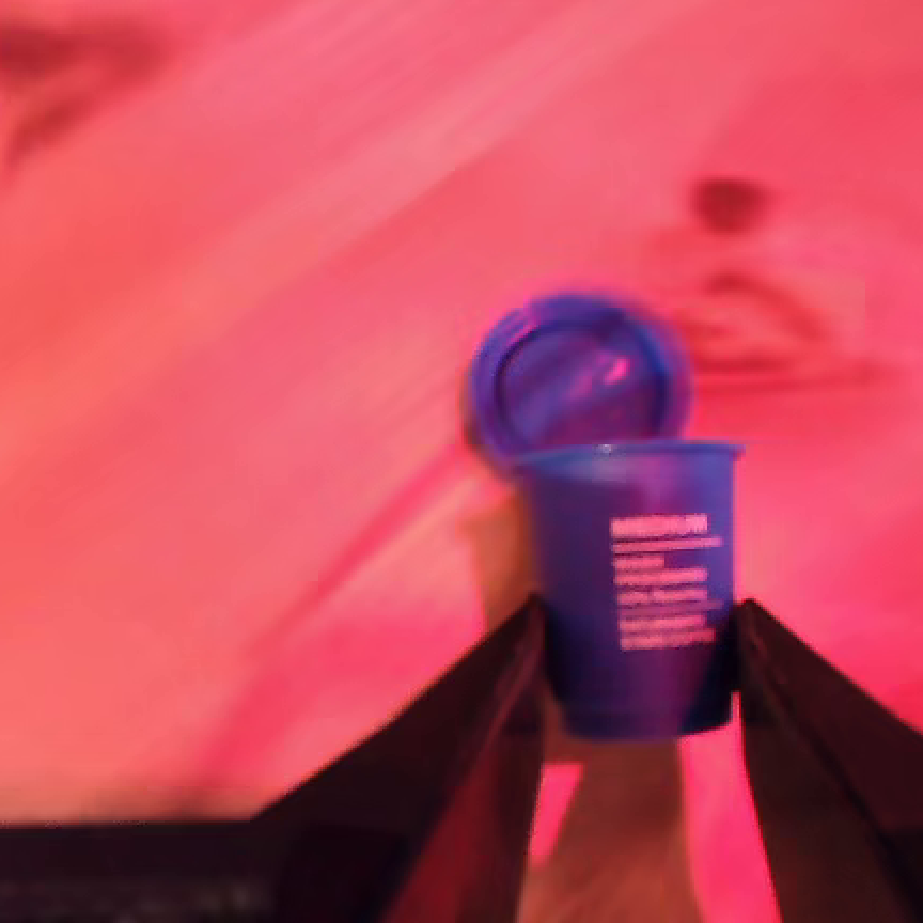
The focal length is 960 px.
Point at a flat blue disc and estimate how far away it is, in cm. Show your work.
Position in the image: (575, 374)
Endpoints: (466, 395), (683, 352)
Size in the image = sqrt((683 - 466)**2 + (395 - 352)**2) = 221 px
Real size ~ 4.0 cm
Distance = focal length * real size / size in the image = 960 * 4.0 / 221 = 17.4 cm
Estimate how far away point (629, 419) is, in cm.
16.7
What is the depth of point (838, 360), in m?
0.178
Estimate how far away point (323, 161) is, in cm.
17.5
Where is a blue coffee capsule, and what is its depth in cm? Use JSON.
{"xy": [629, 582], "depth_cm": 11.5}
